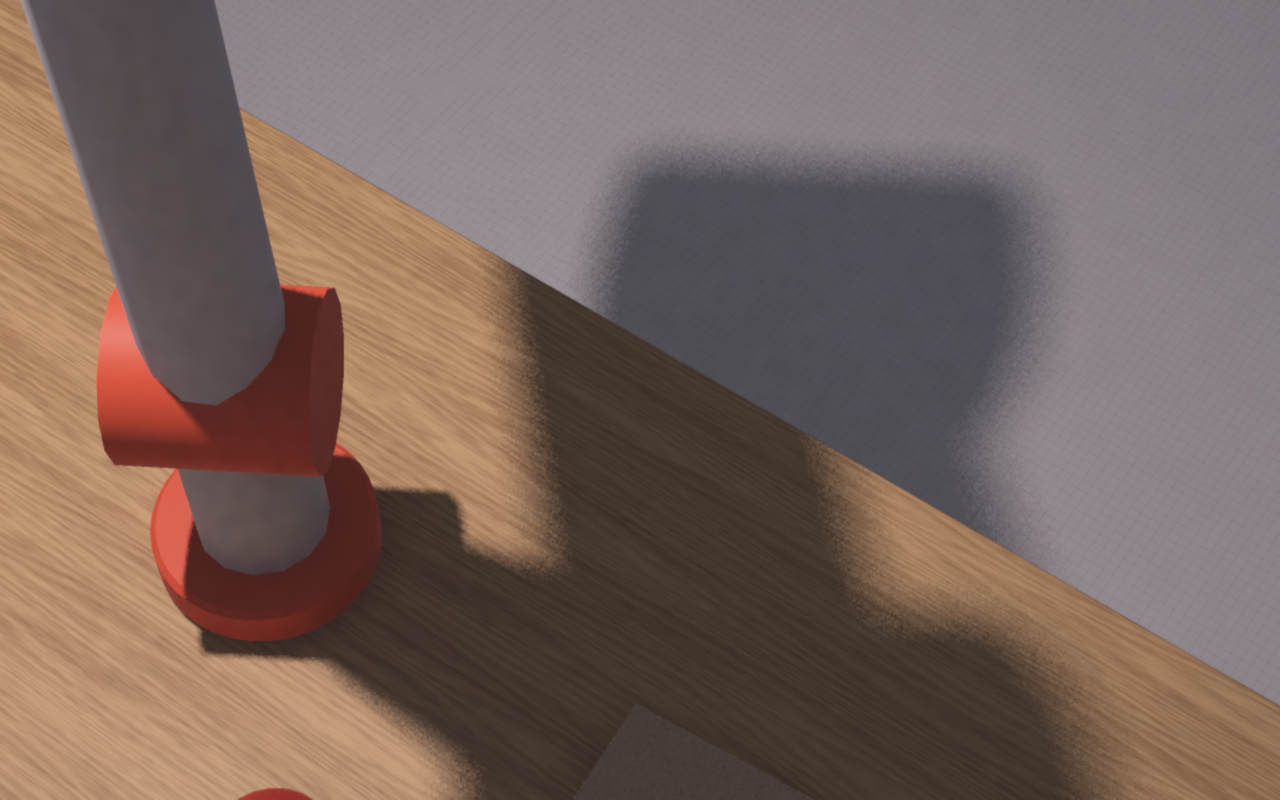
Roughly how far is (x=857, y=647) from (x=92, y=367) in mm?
544

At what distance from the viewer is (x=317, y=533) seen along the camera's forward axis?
139.9 cm

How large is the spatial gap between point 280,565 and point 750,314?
3.381 feet

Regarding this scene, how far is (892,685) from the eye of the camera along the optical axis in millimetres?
1390

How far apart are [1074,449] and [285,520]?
1.103 meters

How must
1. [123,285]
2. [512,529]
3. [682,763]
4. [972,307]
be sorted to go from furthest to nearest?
[972,307]
[512,529]
[682,763]
[123,285]

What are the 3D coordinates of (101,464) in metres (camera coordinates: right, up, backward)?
(-0.350, -0.042, -1.481)

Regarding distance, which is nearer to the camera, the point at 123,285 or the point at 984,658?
the point at 123,285

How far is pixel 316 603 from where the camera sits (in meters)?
1.387

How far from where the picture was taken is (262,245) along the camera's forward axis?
1.175m

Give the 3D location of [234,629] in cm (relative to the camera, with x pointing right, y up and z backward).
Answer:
(-24.8, -14.1, -139.4)

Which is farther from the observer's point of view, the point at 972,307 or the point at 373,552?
the point at 972,307

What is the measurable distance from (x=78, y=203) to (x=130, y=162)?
561 millimetres

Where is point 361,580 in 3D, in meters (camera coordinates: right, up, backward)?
(-0.173, -0.112, -1.414)

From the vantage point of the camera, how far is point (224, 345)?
119.8 cm

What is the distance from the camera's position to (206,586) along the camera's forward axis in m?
1.390

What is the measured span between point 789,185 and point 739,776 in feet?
3.945

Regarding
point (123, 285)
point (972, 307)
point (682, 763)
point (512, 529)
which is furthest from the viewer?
point (972, 307)

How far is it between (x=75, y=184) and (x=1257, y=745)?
88.5cm

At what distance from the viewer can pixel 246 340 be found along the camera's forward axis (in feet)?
3.956

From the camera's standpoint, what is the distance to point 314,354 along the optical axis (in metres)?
1.243

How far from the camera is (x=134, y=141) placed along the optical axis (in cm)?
105.1

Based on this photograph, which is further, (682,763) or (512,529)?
(512,529)
